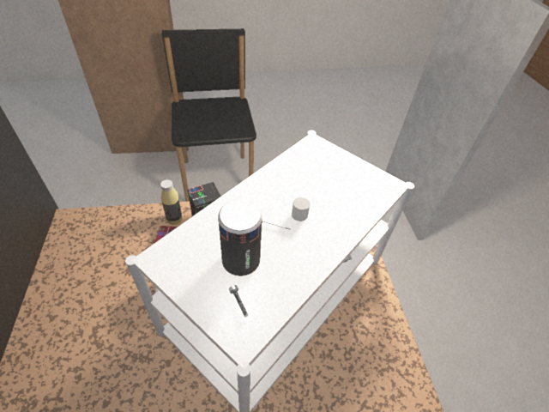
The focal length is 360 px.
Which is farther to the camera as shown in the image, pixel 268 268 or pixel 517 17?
pixel 517 17

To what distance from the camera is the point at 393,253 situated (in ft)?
6.554

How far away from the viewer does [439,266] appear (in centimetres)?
195.6

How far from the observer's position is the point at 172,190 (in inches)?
37.83

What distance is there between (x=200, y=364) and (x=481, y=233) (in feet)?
6.436

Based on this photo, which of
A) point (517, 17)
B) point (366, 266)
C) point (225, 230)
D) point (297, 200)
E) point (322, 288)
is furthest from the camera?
point (517, 17)

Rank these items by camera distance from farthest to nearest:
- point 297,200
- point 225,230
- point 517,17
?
point 517,17 → point 297,200 → point 225,230

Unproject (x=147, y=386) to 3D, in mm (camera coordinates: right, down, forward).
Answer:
(-262, 374, 745)

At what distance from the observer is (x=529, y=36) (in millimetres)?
1246

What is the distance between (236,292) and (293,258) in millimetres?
121

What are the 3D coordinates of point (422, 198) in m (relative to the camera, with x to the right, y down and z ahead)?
(0.819, -0.040, 1.989)

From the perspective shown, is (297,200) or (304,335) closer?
(297,200)

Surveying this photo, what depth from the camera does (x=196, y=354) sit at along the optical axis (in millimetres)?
777

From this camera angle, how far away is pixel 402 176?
219.4 cm

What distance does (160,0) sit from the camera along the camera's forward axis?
1.793 metres

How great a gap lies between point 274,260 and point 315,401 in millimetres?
342

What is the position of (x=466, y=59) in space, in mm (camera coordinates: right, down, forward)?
(838, -639, 1571)

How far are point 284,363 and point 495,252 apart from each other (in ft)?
5.808

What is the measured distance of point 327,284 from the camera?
0.755 m

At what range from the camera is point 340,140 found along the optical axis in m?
2.680

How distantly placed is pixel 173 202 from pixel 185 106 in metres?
1.236

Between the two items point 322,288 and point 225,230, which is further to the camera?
point 322,288

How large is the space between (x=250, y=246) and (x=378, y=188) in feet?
1.162
